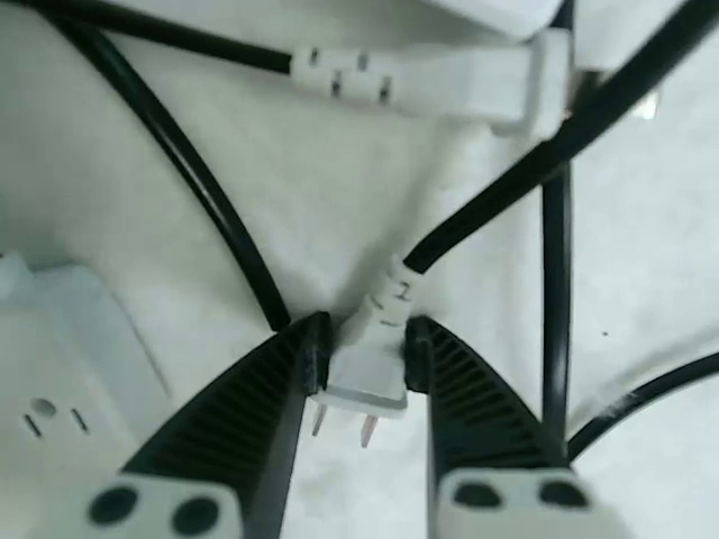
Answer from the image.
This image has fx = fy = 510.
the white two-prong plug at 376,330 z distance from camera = 11.3 centimetres
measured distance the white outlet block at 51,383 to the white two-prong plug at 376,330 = 7.0 centimetres
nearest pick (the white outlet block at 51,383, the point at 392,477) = the white outlet block at 51,383
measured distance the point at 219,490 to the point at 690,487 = 13.1 centimetres
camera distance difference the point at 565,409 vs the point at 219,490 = 4.0 centimetres
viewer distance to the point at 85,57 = 8.8 centimetres
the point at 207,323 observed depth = 11.6 centimetres
